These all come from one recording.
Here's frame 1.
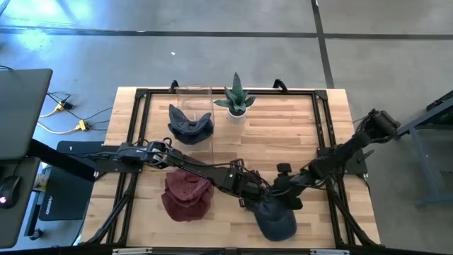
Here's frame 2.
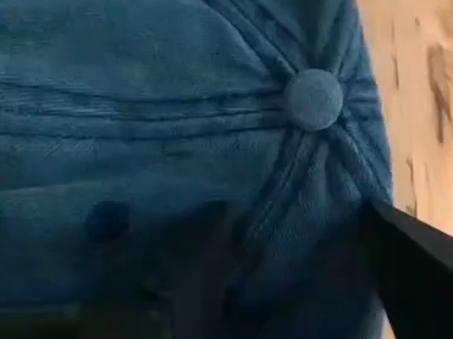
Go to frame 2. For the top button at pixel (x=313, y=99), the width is 0.016 meters.
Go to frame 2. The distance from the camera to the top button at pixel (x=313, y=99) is 0.107 meters.
